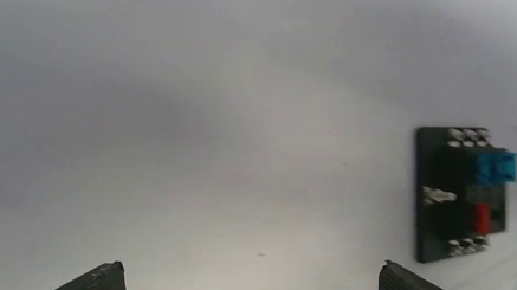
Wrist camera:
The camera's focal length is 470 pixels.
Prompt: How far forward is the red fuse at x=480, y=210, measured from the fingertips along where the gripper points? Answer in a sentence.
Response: In the pointing direction, the distance still to close between the jaws and the red fuse at x=480, y=210 is 9.9 centimeters.

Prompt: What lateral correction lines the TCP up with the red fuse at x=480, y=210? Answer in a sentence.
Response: In the left-right direction, the red fuse at x=480, y=210 is displaced from the claw by 14.7 centimeters right.

